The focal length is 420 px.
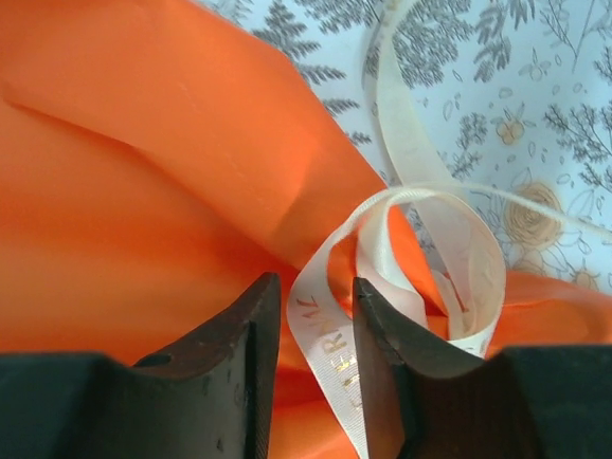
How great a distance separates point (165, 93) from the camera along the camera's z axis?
0.136 m

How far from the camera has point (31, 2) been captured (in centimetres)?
12.8

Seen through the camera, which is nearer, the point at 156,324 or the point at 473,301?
the point at 156,324

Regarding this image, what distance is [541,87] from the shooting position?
0.246 metres

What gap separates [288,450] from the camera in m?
0.152

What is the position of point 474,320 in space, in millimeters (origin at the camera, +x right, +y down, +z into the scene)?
(69, 38, 168)

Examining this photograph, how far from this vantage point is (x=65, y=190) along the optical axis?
150mm

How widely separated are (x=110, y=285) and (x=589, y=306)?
8.02 inches

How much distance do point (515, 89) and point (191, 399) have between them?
0.261m

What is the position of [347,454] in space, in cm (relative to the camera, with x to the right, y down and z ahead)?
(1.6, 8.8, 16.0)

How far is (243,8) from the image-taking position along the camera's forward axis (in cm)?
21.9

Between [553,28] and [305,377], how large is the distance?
9.80 inches

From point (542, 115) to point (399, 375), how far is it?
0.796 feet

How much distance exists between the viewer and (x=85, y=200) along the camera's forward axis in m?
0.152

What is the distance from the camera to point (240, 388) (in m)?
0.062

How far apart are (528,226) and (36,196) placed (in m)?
0.248

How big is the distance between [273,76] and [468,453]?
0.134m

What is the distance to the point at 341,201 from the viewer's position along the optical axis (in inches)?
6.00

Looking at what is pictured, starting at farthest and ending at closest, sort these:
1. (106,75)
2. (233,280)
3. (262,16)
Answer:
(262,16)
(233,280)
(106,75)

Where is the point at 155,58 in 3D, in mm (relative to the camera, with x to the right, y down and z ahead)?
(-49, -55, 134)

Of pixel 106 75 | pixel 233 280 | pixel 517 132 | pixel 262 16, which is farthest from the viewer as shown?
pixel 517 132

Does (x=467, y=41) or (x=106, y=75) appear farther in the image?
(x=467, y=41)

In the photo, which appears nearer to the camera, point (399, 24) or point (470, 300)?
point (470, 300)
